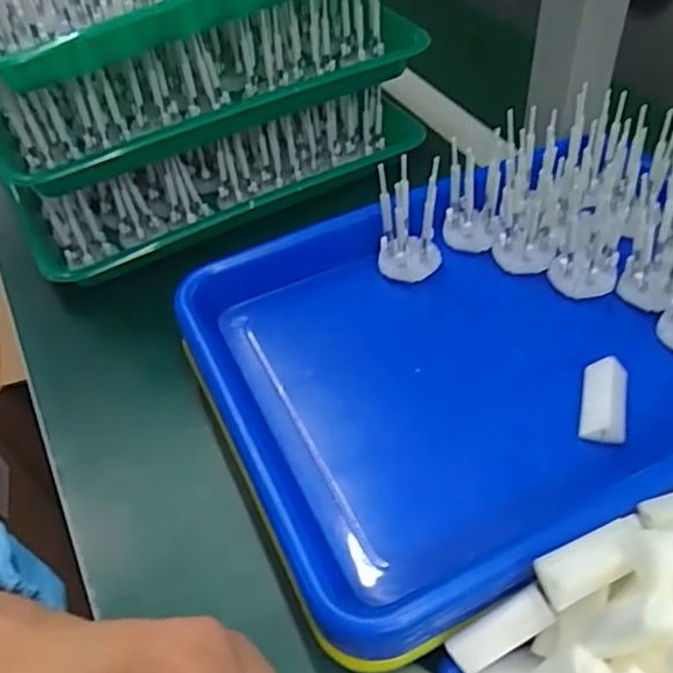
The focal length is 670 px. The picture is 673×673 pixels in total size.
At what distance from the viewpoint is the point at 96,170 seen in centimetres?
46.1

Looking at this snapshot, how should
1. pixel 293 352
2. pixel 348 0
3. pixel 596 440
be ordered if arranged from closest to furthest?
pixel 596 440
pixel 293 352
pixel 348 0

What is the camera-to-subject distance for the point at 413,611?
26.2 centimetres

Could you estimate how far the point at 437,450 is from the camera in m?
0.340

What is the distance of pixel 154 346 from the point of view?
0.631 meters

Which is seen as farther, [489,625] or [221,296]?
[221,296]

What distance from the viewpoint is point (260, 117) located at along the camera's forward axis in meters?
0.499

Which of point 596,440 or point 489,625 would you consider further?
point 596,440

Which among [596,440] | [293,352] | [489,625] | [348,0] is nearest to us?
[489,625]

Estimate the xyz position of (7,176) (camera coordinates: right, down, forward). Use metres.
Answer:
(-0.213, -0.103, 0.445)

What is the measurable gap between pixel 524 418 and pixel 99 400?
1.478ft

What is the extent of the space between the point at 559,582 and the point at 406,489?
3.76 inches

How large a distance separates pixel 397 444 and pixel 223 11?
29.5 centimetres

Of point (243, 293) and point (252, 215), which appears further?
point (252, 215)

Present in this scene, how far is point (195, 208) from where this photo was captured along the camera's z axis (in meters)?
0.530

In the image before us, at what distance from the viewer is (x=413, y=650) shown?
0.278 m

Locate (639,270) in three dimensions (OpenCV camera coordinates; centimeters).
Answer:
(17.4, -3.8, 37.8)

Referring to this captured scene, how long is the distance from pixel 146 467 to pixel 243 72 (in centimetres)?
39.0

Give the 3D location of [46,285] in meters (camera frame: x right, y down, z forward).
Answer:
(-0.251, -0.044, 0.588)

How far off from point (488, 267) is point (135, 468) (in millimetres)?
435

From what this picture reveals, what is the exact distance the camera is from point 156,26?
41.3cm

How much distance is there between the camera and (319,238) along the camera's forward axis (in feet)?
1.397

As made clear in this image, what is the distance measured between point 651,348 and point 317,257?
0.678ft
